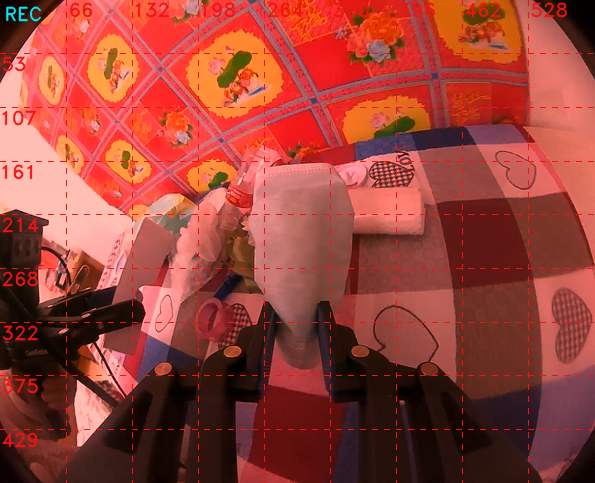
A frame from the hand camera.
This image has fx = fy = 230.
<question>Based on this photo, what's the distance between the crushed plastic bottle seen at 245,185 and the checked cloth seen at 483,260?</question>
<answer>approx 224 mm</answer>
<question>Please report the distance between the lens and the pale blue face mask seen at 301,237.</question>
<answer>It's about 115 mm away.</answer>
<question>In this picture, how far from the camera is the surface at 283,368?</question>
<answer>162 mm.</answer>
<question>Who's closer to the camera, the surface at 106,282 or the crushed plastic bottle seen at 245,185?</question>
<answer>That would be the crushed plastic bottle seen at 245,185.</answer>
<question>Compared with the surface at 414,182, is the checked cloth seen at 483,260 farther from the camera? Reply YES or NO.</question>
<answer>NO</answer>
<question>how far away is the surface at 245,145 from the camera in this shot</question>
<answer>About 301 mm from the camera.</answer>
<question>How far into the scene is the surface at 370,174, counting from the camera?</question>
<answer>The camera is 221 mm from the surface at 370,174.</answer>
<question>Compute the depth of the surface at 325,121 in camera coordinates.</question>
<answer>I'd estimate 251 mm.</answer>
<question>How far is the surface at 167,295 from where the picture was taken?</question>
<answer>The depth is 290 mm.</answer>
